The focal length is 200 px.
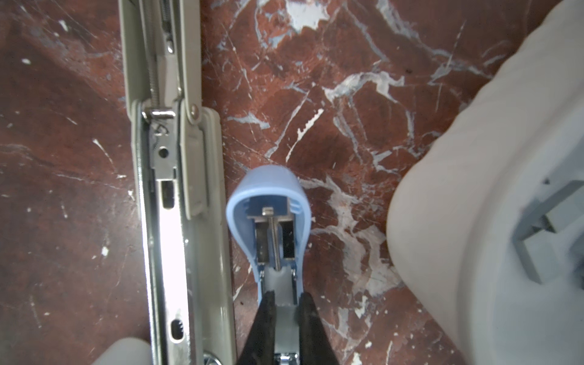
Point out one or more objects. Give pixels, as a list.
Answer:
- small blue stapler (269, 189)

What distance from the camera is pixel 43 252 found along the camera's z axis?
0.11 m

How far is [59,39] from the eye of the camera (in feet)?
0.34

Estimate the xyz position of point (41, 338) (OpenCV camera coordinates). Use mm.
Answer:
(-139, 83, 117)

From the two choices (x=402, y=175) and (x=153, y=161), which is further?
(x=402, y=175)

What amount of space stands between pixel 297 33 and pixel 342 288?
13.1cm

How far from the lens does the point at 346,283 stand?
118 mm

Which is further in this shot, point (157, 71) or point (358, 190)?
point (358, 190)

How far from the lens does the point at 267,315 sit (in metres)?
0.07

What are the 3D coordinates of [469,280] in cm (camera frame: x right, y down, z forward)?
(4.4, 2.1, 4.8)

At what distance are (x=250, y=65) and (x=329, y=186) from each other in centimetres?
7.2

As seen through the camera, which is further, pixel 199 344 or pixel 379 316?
pixel 379 316

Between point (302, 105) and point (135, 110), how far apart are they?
7.4 cm

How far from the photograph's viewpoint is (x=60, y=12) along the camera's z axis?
0.10 metres

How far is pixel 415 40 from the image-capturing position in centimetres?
10.6

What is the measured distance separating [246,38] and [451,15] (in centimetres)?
10.6

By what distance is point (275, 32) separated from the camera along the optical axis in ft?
0.34

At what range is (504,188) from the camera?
0.05m
